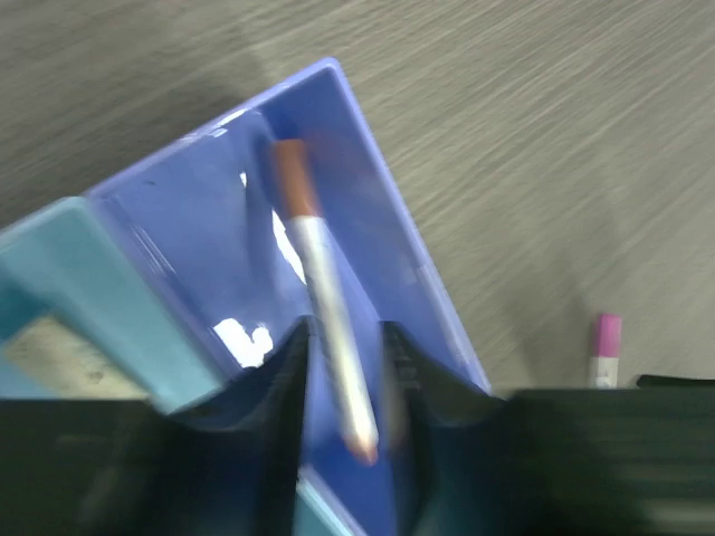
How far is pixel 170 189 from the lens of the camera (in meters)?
0.17

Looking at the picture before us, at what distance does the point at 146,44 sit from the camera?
16.0cm

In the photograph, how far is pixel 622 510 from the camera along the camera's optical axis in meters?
0.03

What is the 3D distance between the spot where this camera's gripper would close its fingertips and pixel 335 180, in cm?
5.6

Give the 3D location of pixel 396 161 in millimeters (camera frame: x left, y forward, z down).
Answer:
(-18, 216, -54)

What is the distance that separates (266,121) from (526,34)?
0.511 feet

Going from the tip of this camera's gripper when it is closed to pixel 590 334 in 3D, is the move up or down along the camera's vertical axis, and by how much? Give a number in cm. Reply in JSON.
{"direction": "down", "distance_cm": 2.8}

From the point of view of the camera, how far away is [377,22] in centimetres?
19.7

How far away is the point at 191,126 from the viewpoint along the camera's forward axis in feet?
0.56

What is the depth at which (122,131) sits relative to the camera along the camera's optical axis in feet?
0.53

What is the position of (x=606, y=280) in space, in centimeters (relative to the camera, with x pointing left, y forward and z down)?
(-17.7, 31.1, 0.7)

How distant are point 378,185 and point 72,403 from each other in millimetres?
116

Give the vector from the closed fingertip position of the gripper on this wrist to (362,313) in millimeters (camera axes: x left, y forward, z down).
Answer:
(-5, 73, 3)

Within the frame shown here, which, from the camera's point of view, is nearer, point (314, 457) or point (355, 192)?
point (355, 192)

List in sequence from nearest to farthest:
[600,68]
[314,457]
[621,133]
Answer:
[314,457] < [600,68] < [621,133]

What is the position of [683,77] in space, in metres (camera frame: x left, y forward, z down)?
(-0.227, 0.304, -0.135)

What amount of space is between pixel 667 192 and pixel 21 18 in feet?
1.27

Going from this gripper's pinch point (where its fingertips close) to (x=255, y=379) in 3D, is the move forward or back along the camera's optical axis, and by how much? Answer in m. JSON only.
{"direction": "back", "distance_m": 0.057}

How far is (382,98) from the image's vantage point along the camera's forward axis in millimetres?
206

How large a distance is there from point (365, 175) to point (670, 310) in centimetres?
34.1

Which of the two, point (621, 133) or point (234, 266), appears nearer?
point (234, 266)

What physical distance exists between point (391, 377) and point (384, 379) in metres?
0.02

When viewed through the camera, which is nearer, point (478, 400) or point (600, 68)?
point (478, 400)

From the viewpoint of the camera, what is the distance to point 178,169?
0.559 feet

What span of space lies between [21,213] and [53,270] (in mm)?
22

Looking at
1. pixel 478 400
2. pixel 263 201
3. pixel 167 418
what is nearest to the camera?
pixel 167 418

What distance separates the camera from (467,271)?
251 millimetres
